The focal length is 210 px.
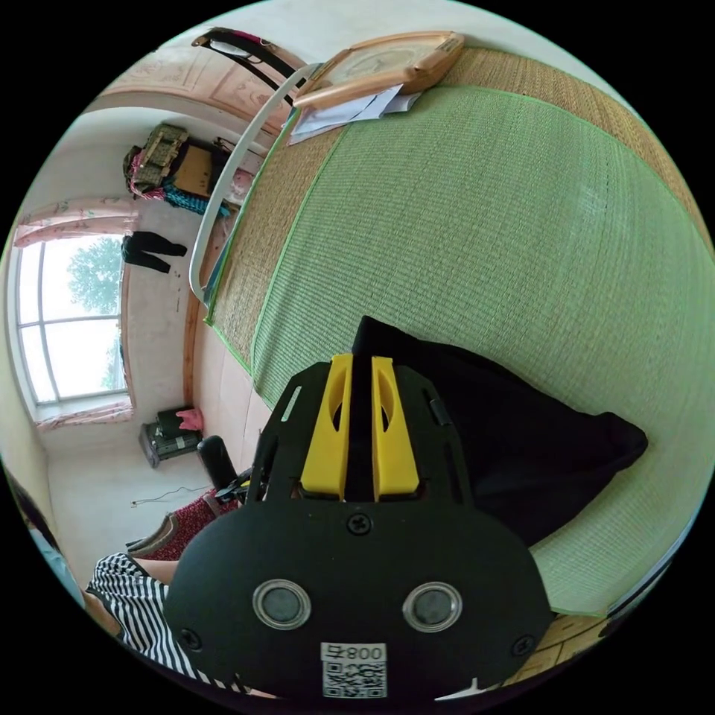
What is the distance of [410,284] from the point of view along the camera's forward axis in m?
0.212

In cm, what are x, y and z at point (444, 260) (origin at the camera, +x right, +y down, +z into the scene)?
(8.7, -10.9, 19.0)

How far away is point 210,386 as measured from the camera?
6.449 ft

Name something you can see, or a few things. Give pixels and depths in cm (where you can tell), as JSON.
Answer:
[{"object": "green mat", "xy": [521, 223], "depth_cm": 13.9}, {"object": "window", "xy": [71, 327]}]

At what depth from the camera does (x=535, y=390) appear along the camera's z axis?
152 mm

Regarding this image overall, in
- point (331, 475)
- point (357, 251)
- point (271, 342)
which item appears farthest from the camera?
point (271, 342)

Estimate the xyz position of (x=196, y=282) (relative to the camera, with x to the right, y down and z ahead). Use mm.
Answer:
(-441, -225, 437)

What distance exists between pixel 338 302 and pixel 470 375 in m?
0.180

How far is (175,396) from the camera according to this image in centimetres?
223.0

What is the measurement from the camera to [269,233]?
33.2 cm

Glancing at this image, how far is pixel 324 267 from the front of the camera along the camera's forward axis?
27.0 centimetres

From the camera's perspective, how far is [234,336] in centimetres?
41.0

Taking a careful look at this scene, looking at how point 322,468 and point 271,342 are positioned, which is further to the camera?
point 271,342

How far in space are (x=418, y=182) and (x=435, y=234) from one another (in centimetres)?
7.8

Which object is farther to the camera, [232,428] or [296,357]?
[232,428]

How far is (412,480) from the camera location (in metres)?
0.061

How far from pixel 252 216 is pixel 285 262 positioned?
214mm

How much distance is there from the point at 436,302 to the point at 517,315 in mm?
82
